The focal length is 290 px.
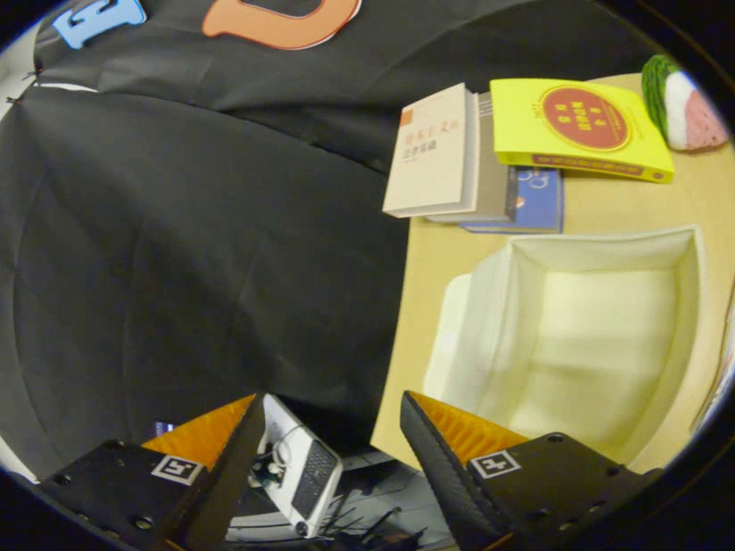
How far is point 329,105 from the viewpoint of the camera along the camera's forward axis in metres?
0.574

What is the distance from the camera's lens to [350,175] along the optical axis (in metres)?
0.794

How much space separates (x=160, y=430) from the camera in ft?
1.898

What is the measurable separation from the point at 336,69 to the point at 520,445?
0.702 metres

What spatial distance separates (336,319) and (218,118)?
746 millimetres

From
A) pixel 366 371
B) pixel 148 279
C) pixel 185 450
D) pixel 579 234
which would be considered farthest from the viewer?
pixel 366 371

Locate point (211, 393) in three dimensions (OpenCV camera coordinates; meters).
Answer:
(-0.434, 0.394, 0.669)

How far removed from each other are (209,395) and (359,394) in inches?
19.51

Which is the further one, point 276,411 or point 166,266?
point 276,411

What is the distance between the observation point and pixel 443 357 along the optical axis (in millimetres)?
460

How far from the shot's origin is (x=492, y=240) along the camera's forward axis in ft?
1.433

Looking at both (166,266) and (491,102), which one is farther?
(166,266)

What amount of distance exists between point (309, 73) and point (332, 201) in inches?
16.20

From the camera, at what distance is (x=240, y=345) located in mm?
714

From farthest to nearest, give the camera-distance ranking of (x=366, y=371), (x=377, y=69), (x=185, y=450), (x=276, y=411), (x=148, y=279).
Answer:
(x=366, y=371) → (x=276, y=411) → (x=148, y=279) → (x=377, y=69) → (x=185, y=450)

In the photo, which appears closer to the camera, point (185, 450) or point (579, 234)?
point (185, 450)

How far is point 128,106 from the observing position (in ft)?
1.415

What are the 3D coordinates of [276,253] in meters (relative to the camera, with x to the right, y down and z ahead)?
(-0.237, -0.065, 0.722)

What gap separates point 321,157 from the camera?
0.742 meters

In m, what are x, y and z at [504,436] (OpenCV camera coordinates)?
(0.057, 0.073, 0.087)

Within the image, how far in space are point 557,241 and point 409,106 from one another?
1.498ft

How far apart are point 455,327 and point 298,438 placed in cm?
57.6

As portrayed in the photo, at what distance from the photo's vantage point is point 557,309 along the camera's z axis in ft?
1.035
